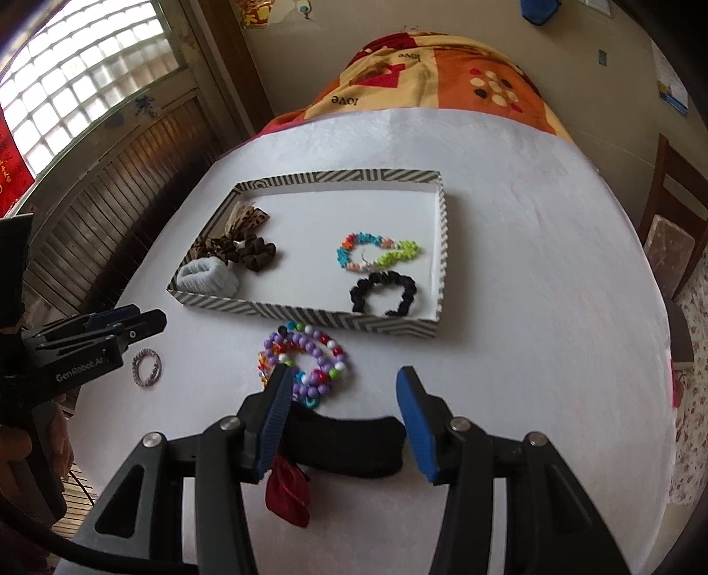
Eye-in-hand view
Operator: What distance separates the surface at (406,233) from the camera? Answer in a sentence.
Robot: The camera is 31.3 cm from the surface at (406,233).
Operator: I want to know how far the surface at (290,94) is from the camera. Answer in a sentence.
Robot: Its depth is about 67.9 cm.
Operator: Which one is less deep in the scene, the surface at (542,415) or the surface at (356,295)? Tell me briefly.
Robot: The surface at (542,415).
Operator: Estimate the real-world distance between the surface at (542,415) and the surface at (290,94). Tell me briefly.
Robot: Straight line: 98.6 cm.
